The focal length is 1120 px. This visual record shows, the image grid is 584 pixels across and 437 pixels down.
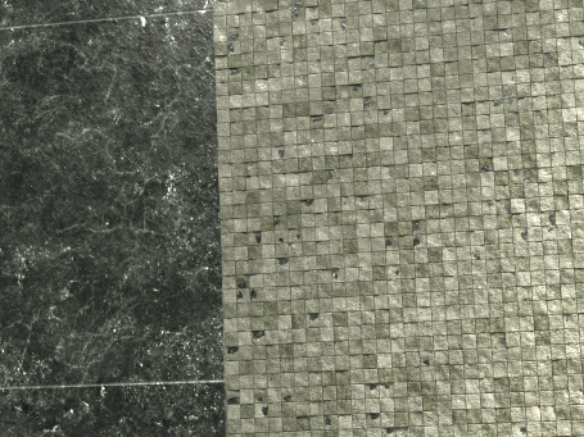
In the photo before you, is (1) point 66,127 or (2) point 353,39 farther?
(1) point 66,127

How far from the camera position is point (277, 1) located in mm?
1674

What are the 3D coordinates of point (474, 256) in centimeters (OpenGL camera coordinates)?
(26, -5, -158)

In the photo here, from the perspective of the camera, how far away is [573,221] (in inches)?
60.4

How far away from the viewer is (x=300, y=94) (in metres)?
1.65

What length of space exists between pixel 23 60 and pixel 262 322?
22.0 inches

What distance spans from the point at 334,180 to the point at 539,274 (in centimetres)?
33

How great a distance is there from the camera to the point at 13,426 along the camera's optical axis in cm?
177

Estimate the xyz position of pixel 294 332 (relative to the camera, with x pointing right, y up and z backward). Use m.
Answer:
(0.01, -0.16, -1.65)

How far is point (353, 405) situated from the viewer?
63.6 inches

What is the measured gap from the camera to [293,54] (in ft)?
5.46

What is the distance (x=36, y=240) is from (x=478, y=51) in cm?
73

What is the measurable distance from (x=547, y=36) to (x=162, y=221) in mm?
631

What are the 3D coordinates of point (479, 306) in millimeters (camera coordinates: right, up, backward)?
(262, -124, -1569)

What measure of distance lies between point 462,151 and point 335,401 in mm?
397

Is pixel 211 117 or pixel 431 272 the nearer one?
pixel 431 272

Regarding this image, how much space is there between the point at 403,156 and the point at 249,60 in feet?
0.91

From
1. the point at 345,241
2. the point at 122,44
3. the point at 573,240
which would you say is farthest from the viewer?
the point at 122,44

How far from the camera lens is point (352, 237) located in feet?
5.34

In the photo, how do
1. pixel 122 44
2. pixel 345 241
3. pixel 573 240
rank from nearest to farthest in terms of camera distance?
pixel 573 240 → pixel 345 241 → pixel 122 44

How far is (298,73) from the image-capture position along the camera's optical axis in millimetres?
1660

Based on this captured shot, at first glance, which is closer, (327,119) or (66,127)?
(327,119)

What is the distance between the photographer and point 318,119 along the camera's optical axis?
5.41 feet
